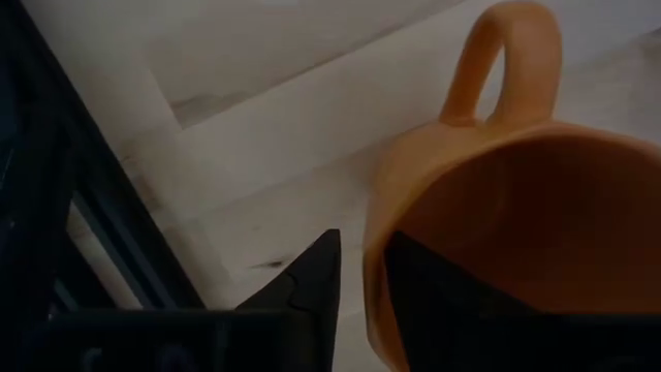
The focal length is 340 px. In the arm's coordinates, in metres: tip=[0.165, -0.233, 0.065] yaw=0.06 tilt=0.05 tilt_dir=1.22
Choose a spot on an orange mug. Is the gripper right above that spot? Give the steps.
Orange mug: pixel (496, 207)
Spot straight below the gripper: (348, 178)
Error right in the image ≈ 0.065 m
Error up in the image ≈ -0.002 m
Image right, in the arm's axes = (cos(yaw), sin(yaw)) = (cos(0.06), sin(0.06)) = (0.998, 0.060)
Image up, in the arm's axes = (-sin(yaw), cos(yaw)) = (-0.060, 0.998)
Move = error right · image right + error up · image up = 0.065 · (0.998, 0.060) + (-0.002) · (-0.060, 0.998) = (0.065, 0.002) m
New position = tip + move = (0.165, -0.233) + (0.065, 0.002) = (0.230, -0.231) m
Length of the move = √(0.065² + 0.002²) = 0.065 m
Lined up (within 0.02 m)? 0.065 ≥ 0.02, so no
